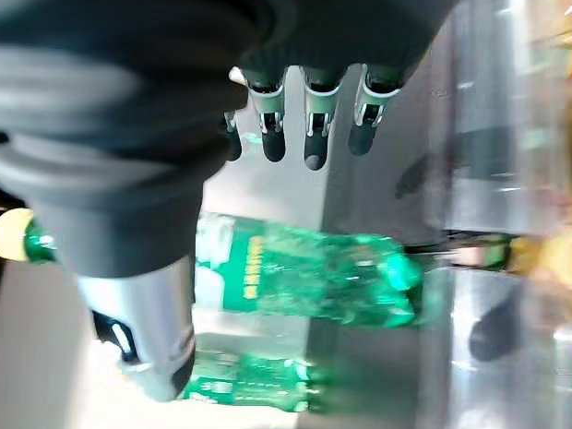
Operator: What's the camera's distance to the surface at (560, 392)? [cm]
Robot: 13.5 centimetres
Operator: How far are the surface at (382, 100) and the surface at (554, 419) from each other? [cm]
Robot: 16.8 centimetres
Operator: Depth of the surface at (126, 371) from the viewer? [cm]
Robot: 7.5 centimetres
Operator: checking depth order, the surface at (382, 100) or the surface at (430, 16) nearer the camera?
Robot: the surface at (430, 16)
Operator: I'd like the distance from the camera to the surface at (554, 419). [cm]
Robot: 13.5 centimetres
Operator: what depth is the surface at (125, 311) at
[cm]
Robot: 6.4 centimetres
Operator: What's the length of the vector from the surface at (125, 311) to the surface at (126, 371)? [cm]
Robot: 2.4 centimetres
